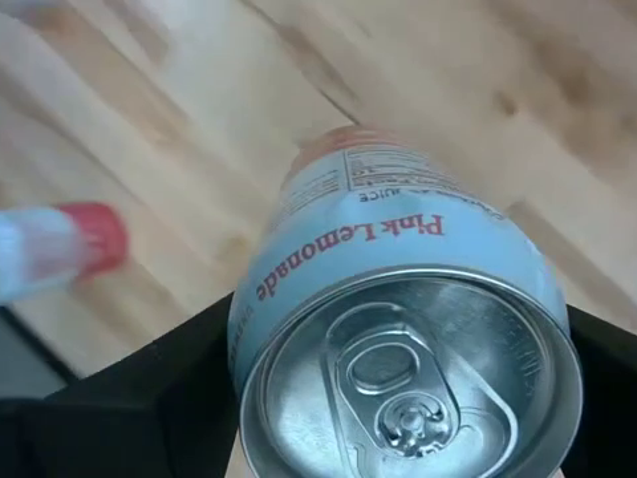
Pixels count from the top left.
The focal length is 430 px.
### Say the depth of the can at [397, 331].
approximately 6.3 centimetres

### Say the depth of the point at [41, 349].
approximately 45.2 centimetres

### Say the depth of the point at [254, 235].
approximately 36.7 centimetres

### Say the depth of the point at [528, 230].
approximately 30.4 centimetres

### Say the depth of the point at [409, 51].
approximately 30.9 centimetres

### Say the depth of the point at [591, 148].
approximately 28.4 centimetres

